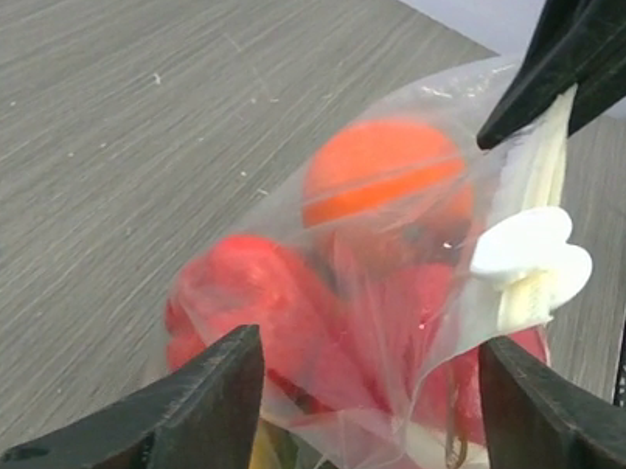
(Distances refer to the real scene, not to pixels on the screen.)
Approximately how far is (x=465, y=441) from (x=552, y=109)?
0.090 meters

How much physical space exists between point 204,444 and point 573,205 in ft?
1.584

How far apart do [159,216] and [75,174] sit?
0.190 ft

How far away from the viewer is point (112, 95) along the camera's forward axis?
45.4 cm

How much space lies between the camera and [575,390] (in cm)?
9.7

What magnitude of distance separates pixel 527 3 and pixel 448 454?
25.18 inches

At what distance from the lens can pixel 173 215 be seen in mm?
390

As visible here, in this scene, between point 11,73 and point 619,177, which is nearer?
point 11,73

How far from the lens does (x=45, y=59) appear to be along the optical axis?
46.2 centimetres

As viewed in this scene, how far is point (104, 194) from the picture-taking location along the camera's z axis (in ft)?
1.271

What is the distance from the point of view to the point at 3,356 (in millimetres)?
301

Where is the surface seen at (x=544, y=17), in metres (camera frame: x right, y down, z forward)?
(0.068, -0.064, 0.176)

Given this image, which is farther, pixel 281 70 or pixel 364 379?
pixel 281 70

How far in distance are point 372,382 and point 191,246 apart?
22.5 centimetres

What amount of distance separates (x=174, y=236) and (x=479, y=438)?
0.261 metres

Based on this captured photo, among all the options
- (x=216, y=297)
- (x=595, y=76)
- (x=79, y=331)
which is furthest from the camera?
(x=79, y=331)

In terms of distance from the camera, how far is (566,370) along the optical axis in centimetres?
37.9

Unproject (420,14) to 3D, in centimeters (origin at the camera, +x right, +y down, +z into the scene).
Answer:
(12.1, -24.6, 68.8)

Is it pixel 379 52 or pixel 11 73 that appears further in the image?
pixel 379 52

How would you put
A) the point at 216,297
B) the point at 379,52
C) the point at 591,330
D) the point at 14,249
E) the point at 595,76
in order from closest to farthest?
the point at 595,76 < the point at 216,297 < the point at 14,249 < the point at 591,330 < the point at 379,52

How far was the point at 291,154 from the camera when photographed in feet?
1.505

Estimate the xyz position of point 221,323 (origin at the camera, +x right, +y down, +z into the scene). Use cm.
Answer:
(-3.0, 3.0, 20.3)

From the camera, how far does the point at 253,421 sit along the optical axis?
0.451 feet
